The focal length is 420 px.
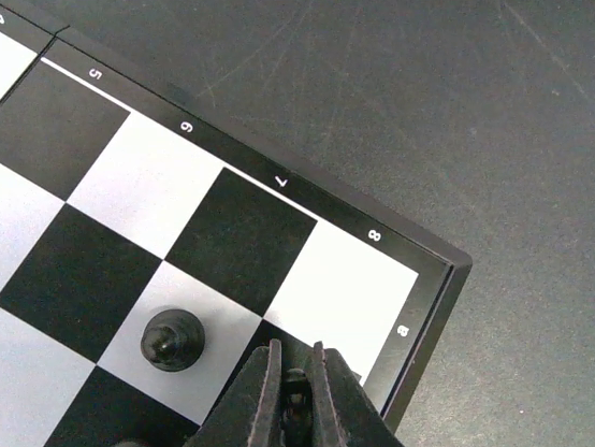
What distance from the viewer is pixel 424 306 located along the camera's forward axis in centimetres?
12.0

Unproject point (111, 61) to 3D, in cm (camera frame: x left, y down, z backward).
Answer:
(5.6, -4.8, -12.5)

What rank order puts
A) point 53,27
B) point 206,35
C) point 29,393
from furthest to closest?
point 206,35 → point 53,27 → point 29,393

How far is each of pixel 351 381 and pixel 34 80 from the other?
4.73 inches

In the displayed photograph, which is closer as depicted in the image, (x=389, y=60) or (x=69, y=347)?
(x=69, y=347)

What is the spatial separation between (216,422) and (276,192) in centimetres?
7.2

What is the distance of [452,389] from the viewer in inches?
5.16

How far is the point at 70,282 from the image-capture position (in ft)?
0.364

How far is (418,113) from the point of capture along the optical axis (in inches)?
5.85

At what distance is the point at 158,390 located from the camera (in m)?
0.108

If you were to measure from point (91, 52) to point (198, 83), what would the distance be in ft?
0.109

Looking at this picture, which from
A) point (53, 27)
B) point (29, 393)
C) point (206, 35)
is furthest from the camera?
point (206, 35)

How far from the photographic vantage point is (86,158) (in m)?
0.118

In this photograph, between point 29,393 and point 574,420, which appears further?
point 574,420

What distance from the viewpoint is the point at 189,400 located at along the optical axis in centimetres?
10.8

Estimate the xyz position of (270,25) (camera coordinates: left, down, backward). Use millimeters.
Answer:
(10, -71, -149)

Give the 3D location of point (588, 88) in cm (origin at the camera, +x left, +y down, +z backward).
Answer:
(-11.0, -5.1, -15.8)

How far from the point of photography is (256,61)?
146 millimetres

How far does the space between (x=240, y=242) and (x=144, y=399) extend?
0.048 m

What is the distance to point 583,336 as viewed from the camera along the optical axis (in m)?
0.139

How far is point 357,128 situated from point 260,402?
0.103 meters

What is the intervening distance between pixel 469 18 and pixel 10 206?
6.59 inches

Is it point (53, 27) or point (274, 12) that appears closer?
point (53, 27)
